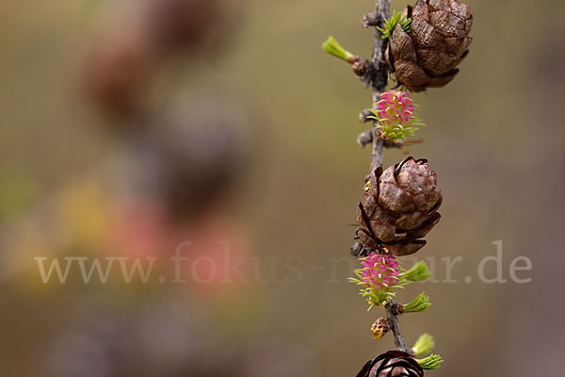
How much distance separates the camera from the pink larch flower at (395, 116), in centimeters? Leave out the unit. 23
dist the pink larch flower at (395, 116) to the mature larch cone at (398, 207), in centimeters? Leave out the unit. 3
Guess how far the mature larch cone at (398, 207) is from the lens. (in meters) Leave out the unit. 0.22
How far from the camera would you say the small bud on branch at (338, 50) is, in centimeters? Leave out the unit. 25
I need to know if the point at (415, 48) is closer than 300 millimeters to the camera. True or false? True
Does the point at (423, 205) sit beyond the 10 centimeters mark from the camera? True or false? True
